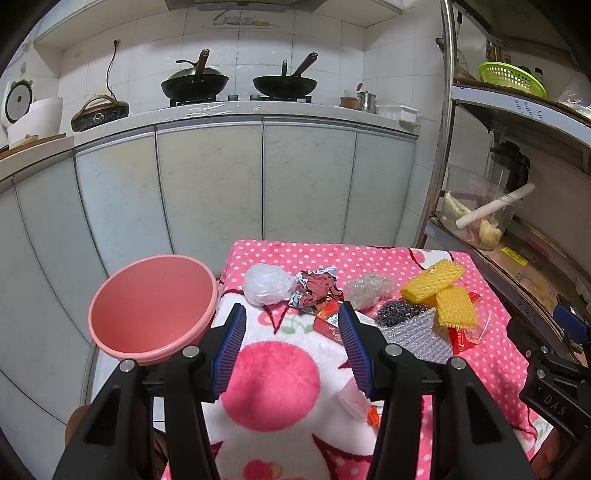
[request] How big is the depth gap between the spot at (99, 259) and the spot at (468, 291)?
[reply] The spot at (99, 259) is farther by 16 in.
[request] Range to the spot at (383, 87)?
[reply] Estimated at 41 in.
[request] How far away from the viewer does the spot at (115, 355) sit?
[reply] I'd estimate 8 in.
[request] Checking: how far is the spot at (210, 255) from my camera right now?
[reply] 37 in or so.
[request] Depth reading at the spot at (316, 420)?
[reply] Depth: 7 in.
[request] What's the range from the camera to the spot at (320, 191)?
[reply] Around 37 in.
[request] Judging from the image, how far is the spot at (99, 259) from the spot at (468, 291)?
[reply] The distance is about 50 in.
